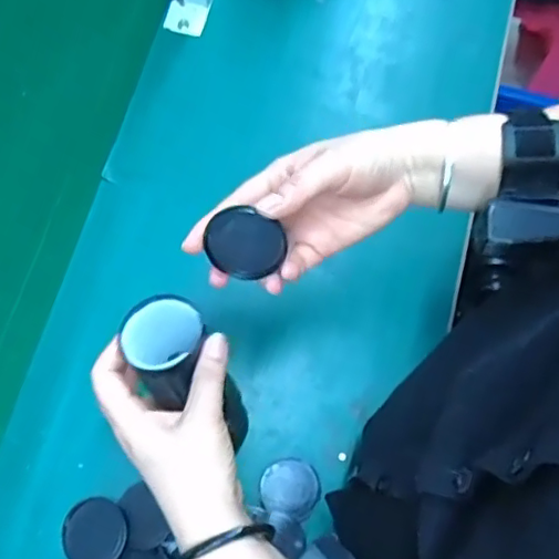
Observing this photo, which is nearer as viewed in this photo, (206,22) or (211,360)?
(211,360)

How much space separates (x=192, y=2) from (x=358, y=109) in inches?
7.92

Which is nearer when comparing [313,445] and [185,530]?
[185,530]

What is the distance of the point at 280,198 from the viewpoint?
36.8cm

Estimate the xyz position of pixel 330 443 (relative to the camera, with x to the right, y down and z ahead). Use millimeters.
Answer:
(43, 139, 532)

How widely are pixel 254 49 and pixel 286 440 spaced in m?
0.40

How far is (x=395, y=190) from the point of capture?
40.9cm

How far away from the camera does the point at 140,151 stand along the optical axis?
24.45 inches

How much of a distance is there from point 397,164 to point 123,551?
0.35 metres

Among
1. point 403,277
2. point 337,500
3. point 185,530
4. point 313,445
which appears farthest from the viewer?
point 403,277

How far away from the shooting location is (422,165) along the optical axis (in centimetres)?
40.2

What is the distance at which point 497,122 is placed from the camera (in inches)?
15.65

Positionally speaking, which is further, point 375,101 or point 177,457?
point 375,101

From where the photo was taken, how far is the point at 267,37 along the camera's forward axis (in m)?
0.66

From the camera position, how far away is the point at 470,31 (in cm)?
69.8

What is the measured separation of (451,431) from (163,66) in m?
0.48

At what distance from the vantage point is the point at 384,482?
0.38 metres

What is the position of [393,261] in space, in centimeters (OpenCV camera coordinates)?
(11.3, -1.7, 63.1)

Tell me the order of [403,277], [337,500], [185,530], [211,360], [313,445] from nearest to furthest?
[185,530] → [211,360] → [337,500] → [313,445] → [403,277]

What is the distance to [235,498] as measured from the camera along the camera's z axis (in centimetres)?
36.2

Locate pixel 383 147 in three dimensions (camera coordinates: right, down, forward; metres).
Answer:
(0.064, -0.082, 0.396)

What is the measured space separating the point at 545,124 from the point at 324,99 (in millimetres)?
292

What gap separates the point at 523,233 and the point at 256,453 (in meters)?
0.28
